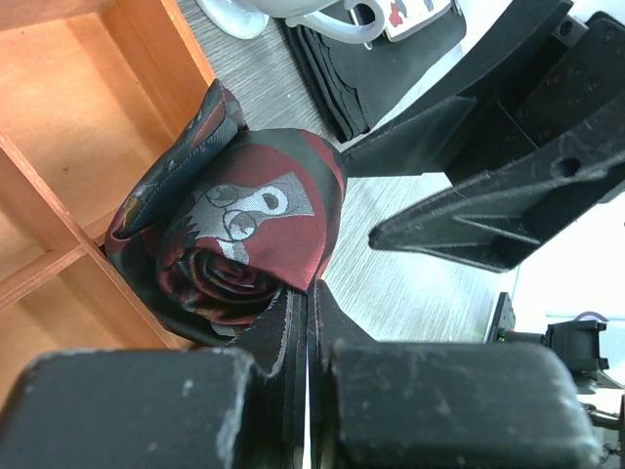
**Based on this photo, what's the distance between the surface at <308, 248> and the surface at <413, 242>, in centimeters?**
Close to 6.2 cm.

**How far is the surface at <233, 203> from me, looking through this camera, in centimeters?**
The depth is 12.7 cm.

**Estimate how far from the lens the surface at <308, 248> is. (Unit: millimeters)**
It's 129 mm away.

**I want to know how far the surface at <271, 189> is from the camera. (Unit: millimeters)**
134 mm, roughly.

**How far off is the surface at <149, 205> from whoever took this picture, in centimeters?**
The surface at <149, 205> sits about 12.8 cm away.

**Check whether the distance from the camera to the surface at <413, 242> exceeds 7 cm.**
Yes

